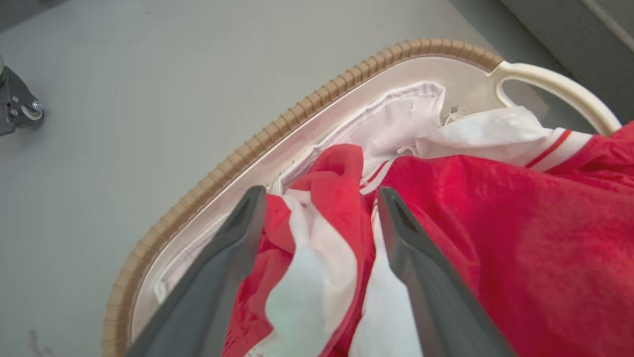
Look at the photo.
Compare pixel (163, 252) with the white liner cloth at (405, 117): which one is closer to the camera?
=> Pixel (163, 252).
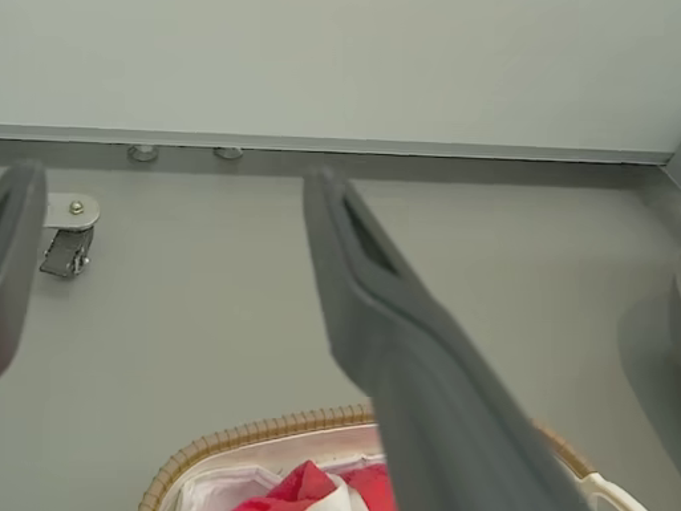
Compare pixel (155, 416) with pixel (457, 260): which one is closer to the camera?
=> Pixel (155, 416).
